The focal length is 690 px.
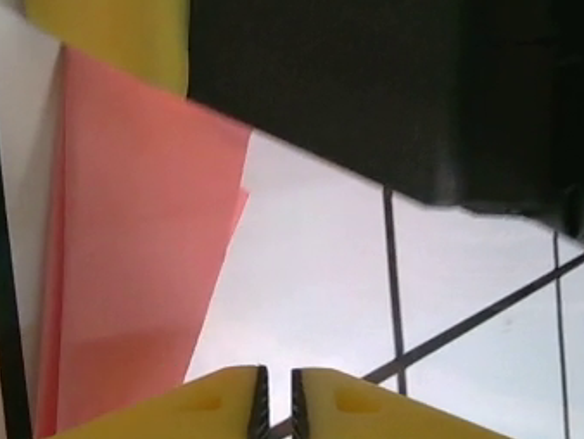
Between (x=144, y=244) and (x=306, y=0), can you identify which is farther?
(x=144, y=244)

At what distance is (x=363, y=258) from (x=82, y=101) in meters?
0.08

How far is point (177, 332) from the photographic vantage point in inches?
5.06

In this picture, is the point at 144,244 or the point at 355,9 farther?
the point at 144,244

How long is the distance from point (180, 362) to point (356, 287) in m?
0.05

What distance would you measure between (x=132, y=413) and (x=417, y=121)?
1.81 inches

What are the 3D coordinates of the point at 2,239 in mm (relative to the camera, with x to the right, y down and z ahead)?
(-44, 3, 104)

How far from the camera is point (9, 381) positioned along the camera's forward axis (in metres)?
0.11

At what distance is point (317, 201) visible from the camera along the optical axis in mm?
156

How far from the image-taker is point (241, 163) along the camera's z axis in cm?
13.8

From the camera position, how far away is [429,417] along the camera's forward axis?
0.254ft

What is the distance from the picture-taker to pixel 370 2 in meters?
0.08

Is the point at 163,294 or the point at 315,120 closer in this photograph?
the point at 315,120

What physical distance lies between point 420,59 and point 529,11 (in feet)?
0.05

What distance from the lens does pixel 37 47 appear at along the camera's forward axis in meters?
0.10

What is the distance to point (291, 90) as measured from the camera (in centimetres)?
7.8

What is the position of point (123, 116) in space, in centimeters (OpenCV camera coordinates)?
(-2.9, -1.8, 11.7)

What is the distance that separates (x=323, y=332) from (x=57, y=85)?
83mm

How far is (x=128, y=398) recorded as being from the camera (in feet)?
0.40

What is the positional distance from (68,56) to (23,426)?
0.06 meters

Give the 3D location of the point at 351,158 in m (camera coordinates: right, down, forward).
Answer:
(0.007, -0.007, 0.079)
